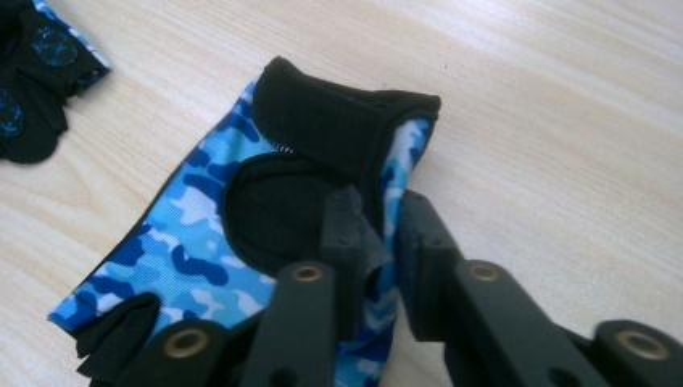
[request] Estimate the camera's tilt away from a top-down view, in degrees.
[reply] about 19°
